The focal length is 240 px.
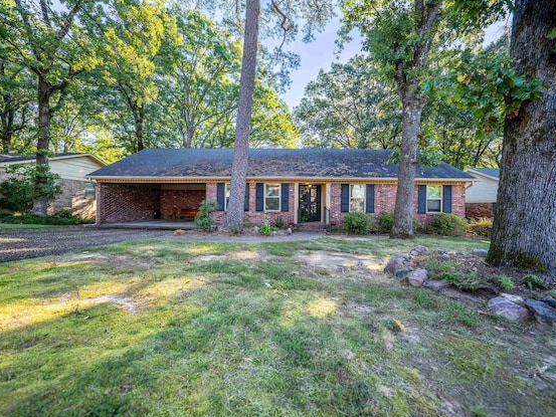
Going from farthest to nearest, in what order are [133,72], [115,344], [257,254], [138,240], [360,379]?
1. [133,72]
2. [138,240]
3. [257,254]
4. [115,344]
5. [360,379]

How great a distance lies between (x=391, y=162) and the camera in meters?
8.73

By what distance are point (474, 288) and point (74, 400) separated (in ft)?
12.5

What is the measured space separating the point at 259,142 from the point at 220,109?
4.22m

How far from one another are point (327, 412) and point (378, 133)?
17578mm

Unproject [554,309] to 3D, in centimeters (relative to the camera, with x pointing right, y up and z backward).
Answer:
(269, -99, -234)

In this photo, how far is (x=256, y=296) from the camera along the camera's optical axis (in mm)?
2830

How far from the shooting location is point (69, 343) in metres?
1.82

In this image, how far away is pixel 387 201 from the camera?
11.0 m

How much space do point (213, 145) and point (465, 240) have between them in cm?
1925

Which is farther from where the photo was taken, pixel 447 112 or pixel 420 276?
pixel 447 112

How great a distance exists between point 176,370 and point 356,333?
4.76 feet

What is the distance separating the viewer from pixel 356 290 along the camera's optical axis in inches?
123

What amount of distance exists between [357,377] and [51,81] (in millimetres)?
15243

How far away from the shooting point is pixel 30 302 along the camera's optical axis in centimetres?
248

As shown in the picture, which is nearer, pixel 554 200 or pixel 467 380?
pixel 467 380

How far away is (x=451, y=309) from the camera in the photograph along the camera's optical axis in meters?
2.58

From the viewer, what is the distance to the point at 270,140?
21106mm

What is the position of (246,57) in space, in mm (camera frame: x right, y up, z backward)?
(-1043, 5024, -7953)

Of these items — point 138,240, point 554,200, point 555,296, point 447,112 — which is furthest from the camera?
point 447,112

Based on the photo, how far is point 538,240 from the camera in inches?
125

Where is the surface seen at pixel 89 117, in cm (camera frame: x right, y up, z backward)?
(-1200, 584, -1520)

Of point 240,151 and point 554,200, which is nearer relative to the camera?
point 554,200
